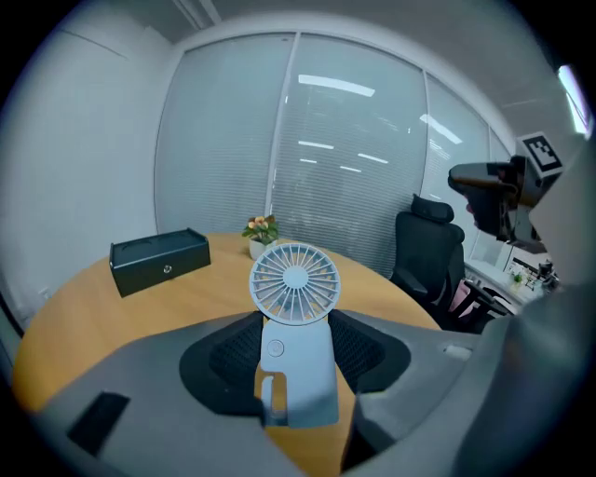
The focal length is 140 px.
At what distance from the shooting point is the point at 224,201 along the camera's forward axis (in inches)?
36.73

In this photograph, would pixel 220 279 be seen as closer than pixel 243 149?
Yes

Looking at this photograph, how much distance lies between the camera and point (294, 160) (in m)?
0.841

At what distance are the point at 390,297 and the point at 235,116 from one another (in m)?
1.295

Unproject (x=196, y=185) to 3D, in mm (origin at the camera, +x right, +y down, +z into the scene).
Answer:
(-754, -397, 903)

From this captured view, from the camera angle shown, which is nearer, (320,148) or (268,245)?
(268,245)

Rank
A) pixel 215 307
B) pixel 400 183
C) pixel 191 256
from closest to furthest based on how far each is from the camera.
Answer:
pixel 215 307
pixel 191 256
pixel 400 183

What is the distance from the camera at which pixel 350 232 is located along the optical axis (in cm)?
96.0

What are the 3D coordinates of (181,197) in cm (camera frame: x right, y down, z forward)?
(-93.5, -33.3, 93.1)

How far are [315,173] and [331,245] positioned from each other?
50.7cm

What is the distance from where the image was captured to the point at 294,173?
86.5cm

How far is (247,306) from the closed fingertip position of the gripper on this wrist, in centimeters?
19.6

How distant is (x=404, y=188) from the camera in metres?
0.848

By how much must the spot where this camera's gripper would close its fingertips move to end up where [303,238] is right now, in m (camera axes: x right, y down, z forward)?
(0.039, -0.047, 0.877)

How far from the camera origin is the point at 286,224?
96.2 cm

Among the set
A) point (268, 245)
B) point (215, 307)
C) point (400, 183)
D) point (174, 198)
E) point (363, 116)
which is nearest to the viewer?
point (215, 307)

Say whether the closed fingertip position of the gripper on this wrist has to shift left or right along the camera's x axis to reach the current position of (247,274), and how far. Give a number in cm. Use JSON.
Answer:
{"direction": "left", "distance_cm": 14.1}

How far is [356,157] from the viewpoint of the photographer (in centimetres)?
81.6

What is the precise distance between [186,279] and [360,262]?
1062 millimetres

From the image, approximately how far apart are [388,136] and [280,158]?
2.545 feet

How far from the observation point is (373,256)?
100.7cm

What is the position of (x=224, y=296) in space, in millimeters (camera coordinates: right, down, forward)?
(-151, 125, 267)

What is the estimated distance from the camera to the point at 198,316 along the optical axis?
203 millimetres

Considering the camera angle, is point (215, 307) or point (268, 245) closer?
point (215, 307)

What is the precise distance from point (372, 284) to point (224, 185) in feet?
3.392

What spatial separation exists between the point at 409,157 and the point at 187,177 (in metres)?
1.674

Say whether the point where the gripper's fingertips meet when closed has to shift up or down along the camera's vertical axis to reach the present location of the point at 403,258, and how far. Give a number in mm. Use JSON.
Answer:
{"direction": "down", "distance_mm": 78}
